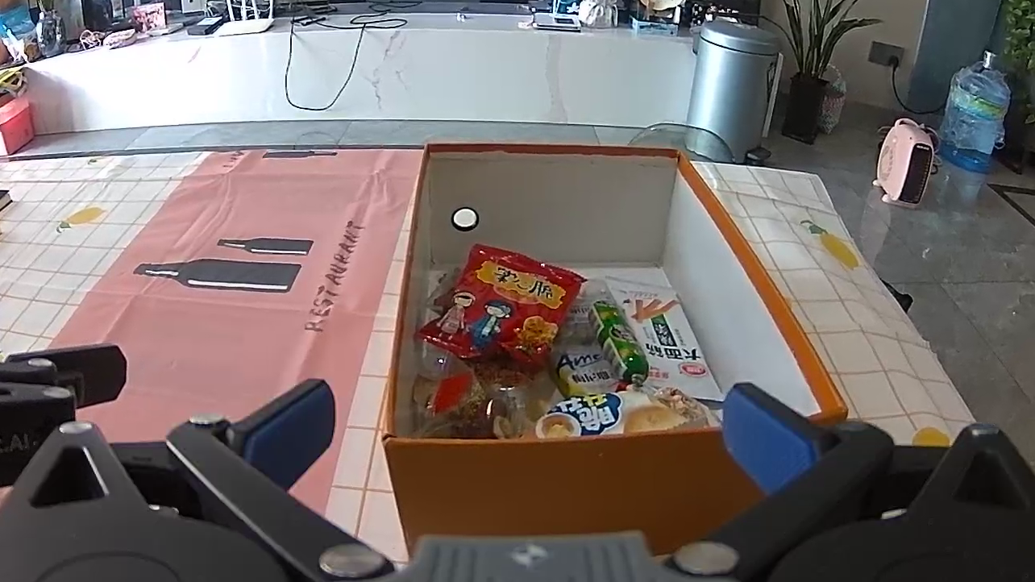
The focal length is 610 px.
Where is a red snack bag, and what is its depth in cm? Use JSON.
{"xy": [510, 302], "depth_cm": 41.3}
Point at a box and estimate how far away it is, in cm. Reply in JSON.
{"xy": [596, 211], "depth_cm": 52.9}
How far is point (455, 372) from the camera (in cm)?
35.9
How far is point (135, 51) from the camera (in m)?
1.714
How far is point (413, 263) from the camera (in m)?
0.362
